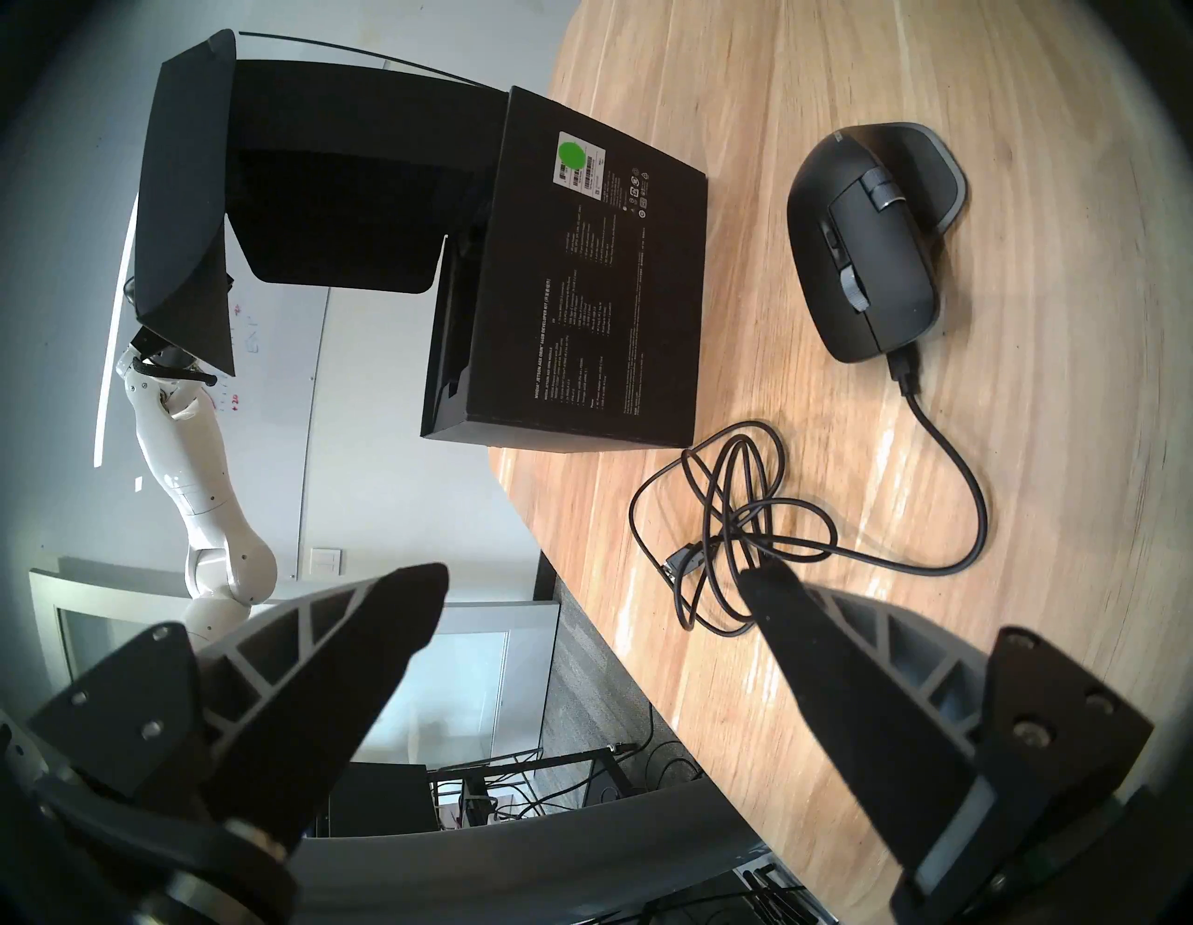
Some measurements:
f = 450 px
Looking at the picture, would you say the black mouse is left or right of the black box located at x=565, y=341?
right
The black mouse narrower than 5 centimeters? True or false?
false
If the black mouse were slid to the black box located at x=565, y=341, which way would it move in the image, down or up?
down
The black mouse is staying where it is; to get the black box located at x=565, y=341 there, must it go farther from the camera or closer to it?
closer
